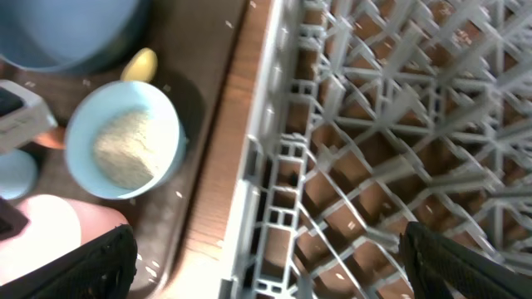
> I'm the arm. In my wrist camera, how far is the pale yellow spoon seen at (x=139, y=71) above or below where I'm pointing? In millimetres, please. A rough figure will do.
Should be 23 mm up.
> Forward distance along the gripper's pointing direction, fingertips to the light blue cup seen at (x=120, y=96)? In millimetres, please. A rough figure will do.
I'd say 209 mm.
> Is the pale yellow spoon seen at (x=139, y=71) beyond where the jaws end up after a 100 mm advance along their pointing direction?
Yes.
> What's the horizontal offset of the light blue cup seen at (x=120, y=96) from the tool tip in this view? In millimetres, please. A rough figure will do.
153 mm to the left, more or less.
> how much left or right till im lined up with the pale yellow spoon seen at (x=139, y=71)
In millimetres, please. A rough figure will do.
148 mm to the left to line up with the pale yellow spoon seen at (x=139, y=71).
